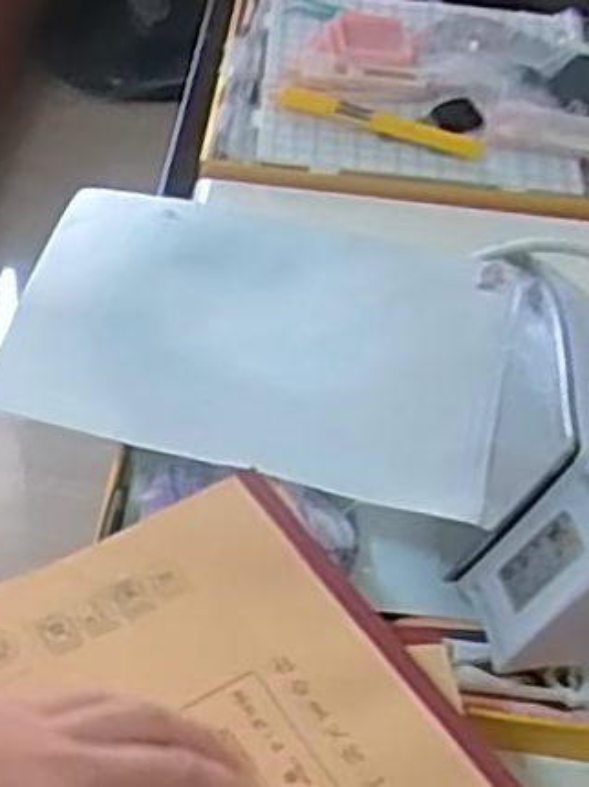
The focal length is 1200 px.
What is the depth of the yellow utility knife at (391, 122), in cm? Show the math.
Edge pixels: (274, 93), (483, 152)
Physical size across the line of sight ≈ 14.6 cm
Apparent size = √((483 − 274)² + (152 − 93)²) = 217 px
Distance = focal length × physical size / apparent size = 1200 × 14.6 / 217 = 80.7 cm
